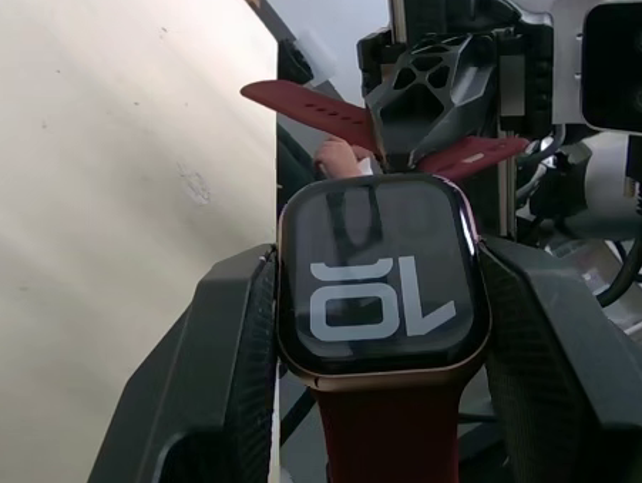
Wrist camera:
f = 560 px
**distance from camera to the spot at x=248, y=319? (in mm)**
Depth: 78 mm.

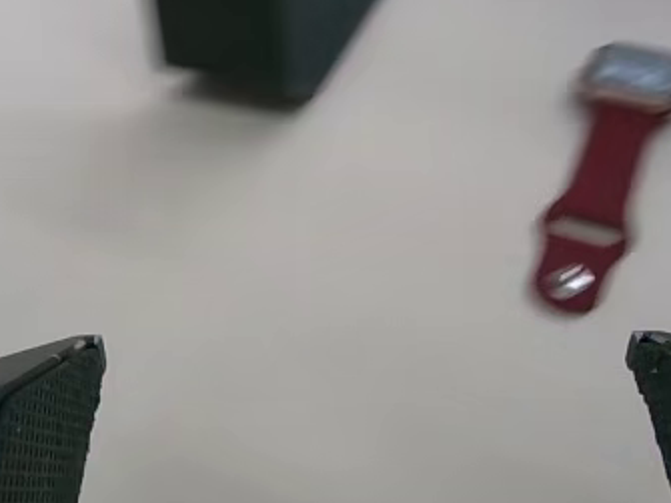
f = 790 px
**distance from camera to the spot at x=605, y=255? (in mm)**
Depth: 247 mm.

